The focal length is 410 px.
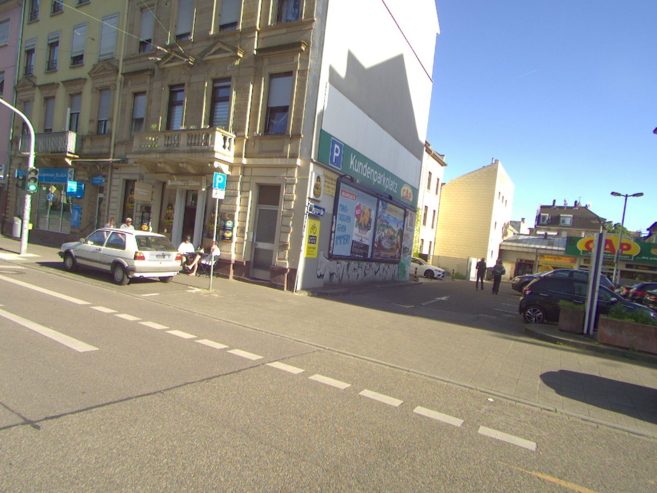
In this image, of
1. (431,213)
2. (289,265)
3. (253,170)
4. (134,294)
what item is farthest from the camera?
(431,213)

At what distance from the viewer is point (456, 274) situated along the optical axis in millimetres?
36320

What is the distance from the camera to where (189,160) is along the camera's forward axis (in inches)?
562

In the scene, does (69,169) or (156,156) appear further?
(69,169)

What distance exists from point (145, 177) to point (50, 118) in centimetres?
921

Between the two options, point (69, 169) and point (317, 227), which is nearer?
point (317, 227)

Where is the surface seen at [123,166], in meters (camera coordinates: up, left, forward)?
(3.36, 8.95, 17.49)

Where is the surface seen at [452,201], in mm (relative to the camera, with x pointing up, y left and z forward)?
(4852, -13812, 45875)

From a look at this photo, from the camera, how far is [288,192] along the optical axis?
13249 mm

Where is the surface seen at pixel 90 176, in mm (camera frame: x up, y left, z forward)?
(3159, 11220, 18860)

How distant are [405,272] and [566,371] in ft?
49.5

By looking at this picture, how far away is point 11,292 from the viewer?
7.90 metres

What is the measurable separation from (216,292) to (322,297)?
336 cm

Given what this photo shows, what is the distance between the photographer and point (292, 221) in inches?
520

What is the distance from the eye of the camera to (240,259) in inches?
553

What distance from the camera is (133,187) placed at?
18069mm

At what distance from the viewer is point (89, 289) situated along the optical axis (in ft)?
31.5

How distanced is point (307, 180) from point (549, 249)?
142 ft

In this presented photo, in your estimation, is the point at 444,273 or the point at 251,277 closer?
the point at 251,277

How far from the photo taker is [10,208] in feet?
73.2

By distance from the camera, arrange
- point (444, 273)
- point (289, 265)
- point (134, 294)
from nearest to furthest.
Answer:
point (134, 294), point (289, 265), point (444, 273)

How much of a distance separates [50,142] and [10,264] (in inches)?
379

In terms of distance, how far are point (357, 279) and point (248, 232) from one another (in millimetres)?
5347
